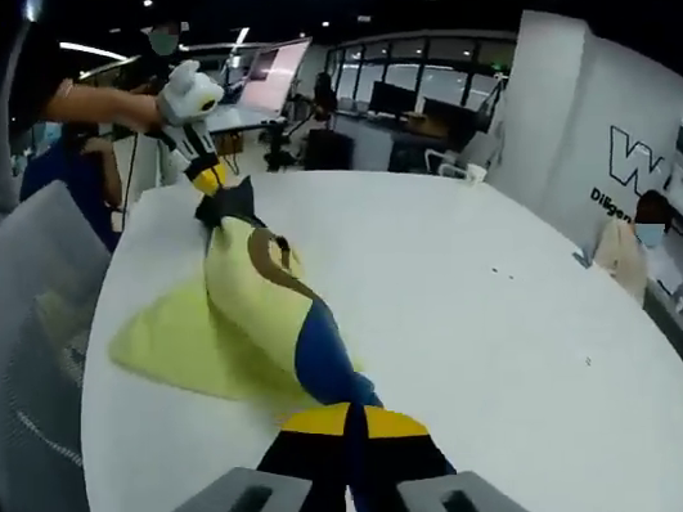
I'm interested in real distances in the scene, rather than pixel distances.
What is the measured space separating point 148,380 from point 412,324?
0.699 feet

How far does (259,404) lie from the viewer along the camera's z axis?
0.148 m

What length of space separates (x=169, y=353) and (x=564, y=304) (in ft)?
1.318

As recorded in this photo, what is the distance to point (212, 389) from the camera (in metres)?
0.152

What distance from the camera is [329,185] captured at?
44.2 cm

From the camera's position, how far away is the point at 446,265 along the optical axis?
277 millimetres

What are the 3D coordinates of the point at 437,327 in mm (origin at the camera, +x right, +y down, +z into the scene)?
(79, 57, 205)

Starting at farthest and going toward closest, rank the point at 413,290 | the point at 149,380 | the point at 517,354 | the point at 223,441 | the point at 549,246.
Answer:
the point at 549,246, the point at 413,290, the point at 517,354, the point at 149,380, the point at 223,441

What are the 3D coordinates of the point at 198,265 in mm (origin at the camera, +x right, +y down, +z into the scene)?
(-151, 8, 259)

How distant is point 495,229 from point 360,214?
204 mm

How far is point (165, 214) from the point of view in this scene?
0.360 m

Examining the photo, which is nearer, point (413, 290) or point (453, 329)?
point (453, 329)

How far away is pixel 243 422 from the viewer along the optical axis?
13.7 centimetres

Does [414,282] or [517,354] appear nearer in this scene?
[517,354]

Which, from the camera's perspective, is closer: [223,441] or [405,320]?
[223,441]

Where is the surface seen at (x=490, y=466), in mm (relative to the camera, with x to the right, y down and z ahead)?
(95, 130, 113)

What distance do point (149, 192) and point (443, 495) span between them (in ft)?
1.998

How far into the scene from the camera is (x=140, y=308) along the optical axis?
0.204m

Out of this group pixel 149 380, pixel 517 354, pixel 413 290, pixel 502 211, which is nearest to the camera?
pixel 149 380

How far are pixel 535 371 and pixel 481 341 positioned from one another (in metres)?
0.059

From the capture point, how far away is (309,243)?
29.6 centimetres

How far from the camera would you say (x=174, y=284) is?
0.235 meters

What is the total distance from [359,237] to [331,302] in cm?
11.1
